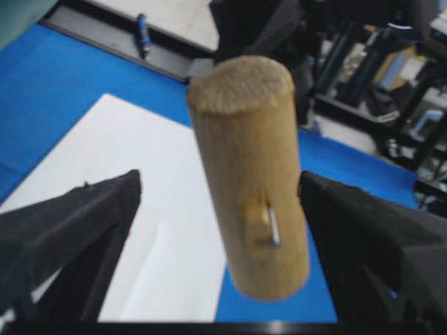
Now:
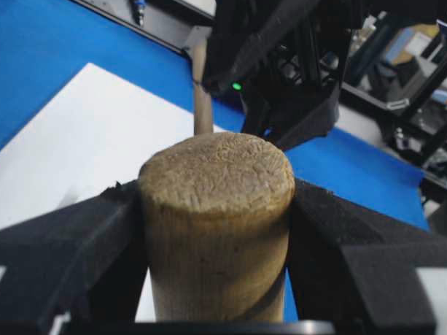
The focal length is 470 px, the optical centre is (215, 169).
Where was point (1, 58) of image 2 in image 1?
[29, 93]
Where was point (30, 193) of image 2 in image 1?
hidden
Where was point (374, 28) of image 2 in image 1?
[364, 54]
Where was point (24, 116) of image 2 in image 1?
[52, 140]
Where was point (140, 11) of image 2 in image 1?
[146, 49]
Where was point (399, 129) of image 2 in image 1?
[391, 140]
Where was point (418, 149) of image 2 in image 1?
[410, 156]
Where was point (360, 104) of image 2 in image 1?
[353, 119]
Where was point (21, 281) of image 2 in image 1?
on the gripper
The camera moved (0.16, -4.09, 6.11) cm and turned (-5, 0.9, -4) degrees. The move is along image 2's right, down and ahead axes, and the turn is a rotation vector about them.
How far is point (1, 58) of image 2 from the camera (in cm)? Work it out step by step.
Match in image 1: (29, 93)
Lens distortion: small
Corrected for the turn = (29, 93) rotated by (5, -0.9, 4) degrees = (24, 36)
Shift in x = 24 - 1 = 23 px
Pixels from centre = 24 - 215 = -191 px
Depth = (focal length * move right - pixels from centre * move ahead) / shift = (470 * 0.16 - (-191) * 6.11) / 23 = (75.2 - (-1167.01)) / 23 = 1242.21 / 23 = 54.0 cm
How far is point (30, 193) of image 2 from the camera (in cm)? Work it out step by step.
Match in image 1: hidden, so can't triangulate
Estimated depth: about 41.7 cm
